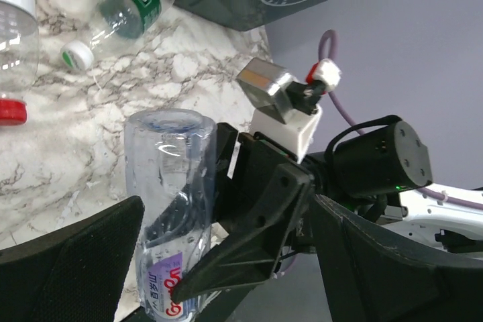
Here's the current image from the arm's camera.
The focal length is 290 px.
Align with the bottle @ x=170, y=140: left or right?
To grasp the bottle @ x=170, y=140, the jaws have to slide left.
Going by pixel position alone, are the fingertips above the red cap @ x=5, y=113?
No.
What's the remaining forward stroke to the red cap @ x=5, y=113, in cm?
The forward offset of the red cap @ x=5, y=113 from the gripper's fingertips along the approach axis is 12.3 centimetres.
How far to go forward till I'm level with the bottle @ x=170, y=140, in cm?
For the fingertips to be even with the bottle @ x=170, y=140, the arm must advance 3.4 centimetres.
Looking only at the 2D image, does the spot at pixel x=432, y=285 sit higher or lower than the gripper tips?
In the 2D image, the spot at pixel x=432, y=285 appears lower than the gripper tips.
